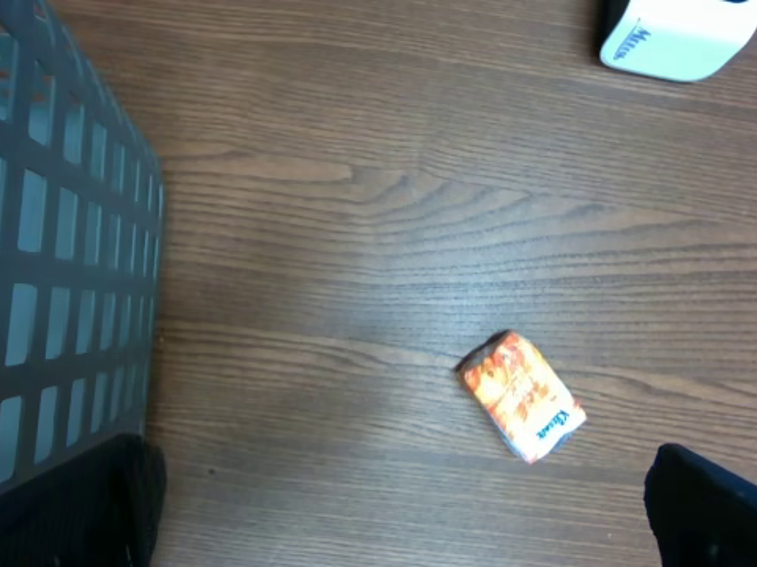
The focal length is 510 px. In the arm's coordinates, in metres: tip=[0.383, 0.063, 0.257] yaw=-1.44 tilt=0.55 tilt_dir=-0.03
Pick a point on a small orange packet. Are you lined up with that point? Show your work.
Small orange packet: at (516, 386)
Spot straight below the gripper: (360, 366)
Offset right in the image ≈ 0.102 m
Offset up in the image ≈ -0.010 m
Image right, in the arm's axes = (cos(yaw), sin(yaw)) = (cos(-1.44), sin(-1.44)) = (0.130, -0.991)
Image up, in the arm's axes = (-sin(yaw), cos(yaw)) = (0.991, 0.130)
Move = offset right × image right + offset up × image up = 0.102 × (0.130, -0.991) + (-0.010) × (0.991, 0.130) = (0.003, -0.102) m
Target = tip + move = (0.383, 0.063) + (0.003, -0.102) = (0.386, -0.039) m
Length of the move = √(0.003² + (-0.102)²) = 0.102 m
Lined up (within 0.02 m)? 0.102 ≥ 0.02, so no
